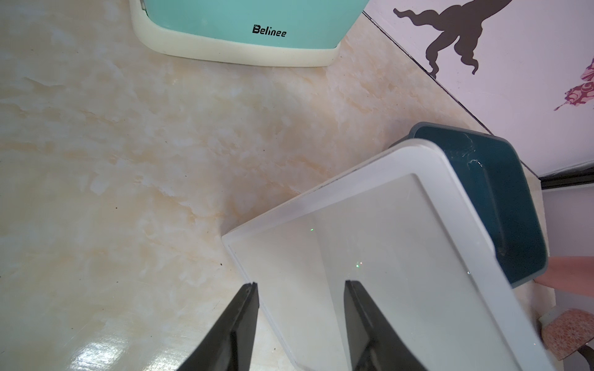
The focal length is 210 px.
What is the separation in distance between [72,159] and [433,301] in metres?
0.300

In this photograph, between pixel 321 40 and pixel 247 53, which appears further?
pixel 321 40

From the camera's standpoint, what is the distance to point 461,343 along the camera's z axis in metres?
0.099

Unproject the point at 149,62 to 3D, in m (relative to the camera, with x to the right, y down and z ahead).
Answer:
(-0.172, -0.126, 0.239)

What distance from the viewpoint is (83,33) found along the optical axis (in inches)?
8.53

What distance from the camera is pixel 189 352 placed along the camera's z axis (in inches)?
7.83

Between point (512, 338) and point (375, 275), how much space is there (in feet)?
0.181

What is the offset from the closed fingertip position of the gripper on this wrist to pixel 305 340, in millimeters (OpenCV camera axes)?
(6, 92, 101)

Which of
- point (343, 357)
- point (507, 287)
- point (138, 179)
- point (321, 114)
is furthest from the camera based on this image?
point (321, 114)

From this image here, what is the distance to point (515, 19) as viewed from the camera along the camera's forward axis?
1.354ft

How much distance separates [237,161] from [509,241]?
0.597m

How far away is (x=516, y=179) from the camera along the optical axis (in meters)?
0.436

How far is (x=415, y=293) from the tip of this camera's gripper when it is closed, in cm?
6.0

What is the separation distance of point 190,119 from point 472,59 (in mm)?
627

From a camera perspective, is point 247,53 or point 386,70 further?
point 386,70

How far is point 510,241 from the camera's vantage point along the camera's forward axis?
457 mm

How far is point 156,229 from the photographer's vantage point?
0.208 m

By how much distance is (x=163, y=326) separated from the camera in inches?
7.67

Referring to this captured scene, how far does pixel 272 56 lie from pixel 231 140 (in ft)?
0.401

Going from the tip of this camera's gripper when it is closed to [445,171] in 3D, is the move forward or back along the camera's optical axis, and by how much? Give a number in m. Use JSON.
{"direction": "back", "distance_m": 0.019}

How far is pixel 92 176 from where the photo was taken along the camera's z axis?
19.6 cm

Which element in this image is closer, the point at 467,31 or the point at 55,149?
the point at 55,149

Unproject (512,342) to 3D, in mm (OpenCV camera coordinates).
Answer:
(86, 62, 84)

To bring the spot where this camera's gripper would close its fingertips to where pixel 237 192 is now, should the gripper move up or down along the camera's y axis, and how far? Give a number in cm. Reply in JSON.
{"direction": "up", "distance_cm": 3.6}

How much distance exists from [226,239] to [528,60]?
27.83 inches

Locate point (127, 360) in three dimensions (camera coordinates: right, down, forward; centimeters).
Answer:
(-14.9, 14.8, 18.0)

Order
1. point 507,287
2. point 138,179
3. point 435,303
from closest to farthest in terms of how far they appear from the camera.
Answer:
1. point 507,287
2. point 435,303
3. point 138,179
